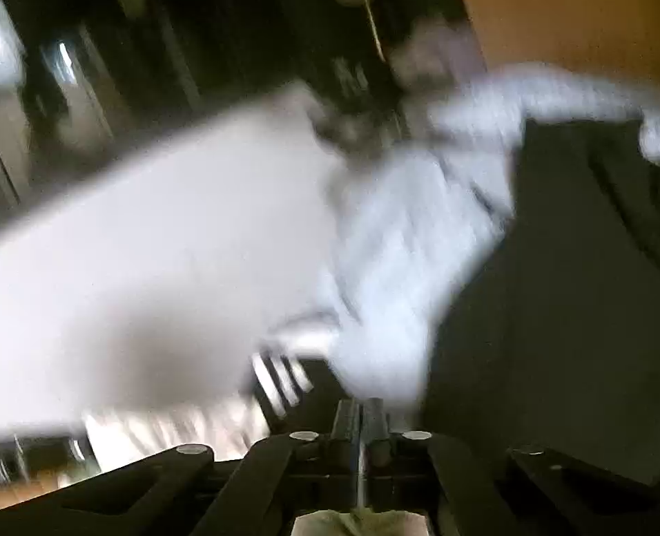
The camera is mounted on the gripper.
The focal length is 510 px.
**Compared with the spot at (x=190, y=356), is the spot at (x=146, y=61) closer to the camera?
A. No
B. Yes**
B. Yes

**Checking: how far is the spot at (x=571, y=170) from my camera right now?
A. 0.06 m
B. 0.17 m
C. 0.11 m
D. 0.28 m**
D. 0.28 m

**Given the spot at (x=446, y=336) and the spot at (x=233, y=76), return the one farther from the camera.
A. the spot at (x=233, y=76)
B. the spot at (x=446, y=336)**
A. the spot at (x=233, y=76)

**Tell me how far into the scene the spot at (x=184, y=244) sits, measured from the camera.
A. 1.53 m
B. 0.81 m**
A. 1.53 m

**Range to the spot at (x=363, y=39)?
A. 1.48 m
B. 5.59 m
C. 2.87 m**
A. 1.48 m

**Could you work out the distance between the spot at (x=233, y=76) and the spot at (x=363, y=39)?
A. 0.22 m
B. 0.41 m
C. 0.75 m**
B. 0.41 m

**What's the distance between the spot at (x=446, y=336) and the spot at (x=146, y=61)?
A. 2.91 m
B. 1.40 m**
B. 1.40 m

